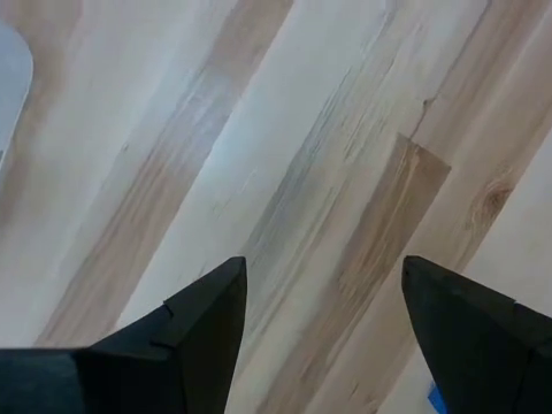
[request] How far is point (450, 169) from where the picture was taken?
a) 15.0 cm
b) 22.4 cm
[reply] b
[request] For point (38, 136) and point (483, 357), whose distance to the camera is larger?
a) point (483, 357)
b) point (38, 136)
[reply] b
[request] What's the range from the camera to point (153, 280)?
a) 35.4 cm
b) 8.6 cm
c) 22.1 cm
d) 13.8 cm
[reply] c
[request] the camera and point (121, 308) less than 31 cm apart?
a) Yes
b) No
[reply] a
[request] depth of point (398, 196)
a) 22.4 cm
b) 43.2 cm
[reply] a
